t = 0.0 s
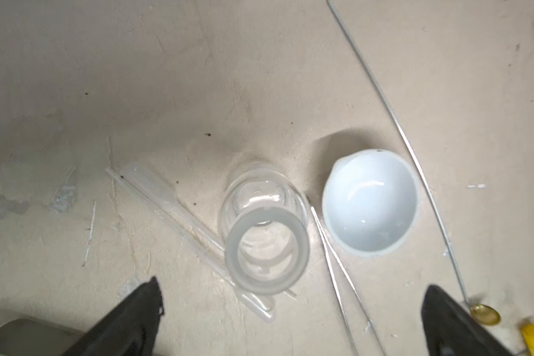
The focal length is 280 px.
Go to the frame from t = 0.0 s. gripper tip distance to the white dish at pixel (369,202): 4in
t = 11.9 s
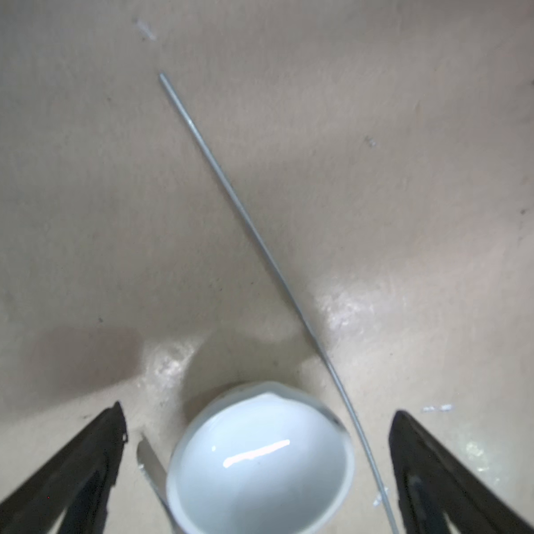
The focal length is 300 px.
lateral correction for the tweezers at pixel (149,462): Left
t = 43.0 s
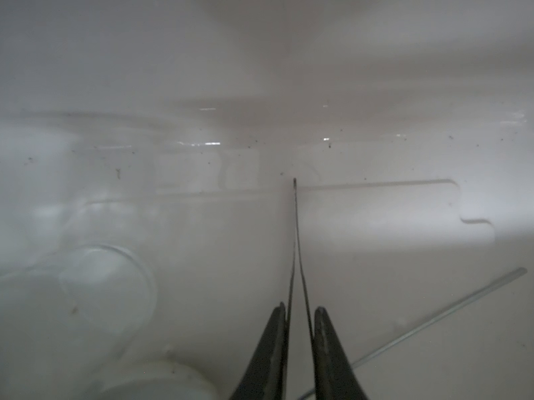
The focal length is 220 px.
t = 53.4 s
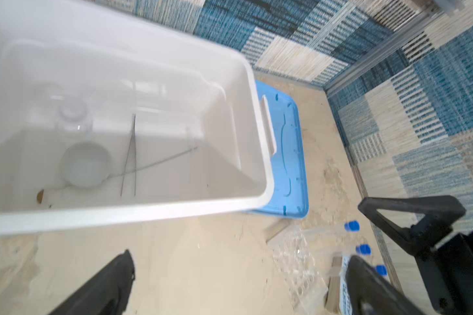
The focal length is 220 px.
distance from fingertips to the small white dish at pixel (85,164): 13in
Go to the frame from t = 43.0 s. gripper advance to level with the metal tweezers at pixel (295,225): 1in
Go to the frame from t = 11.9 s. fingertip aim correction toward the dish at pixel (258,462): Right by 0in, then down by 1in
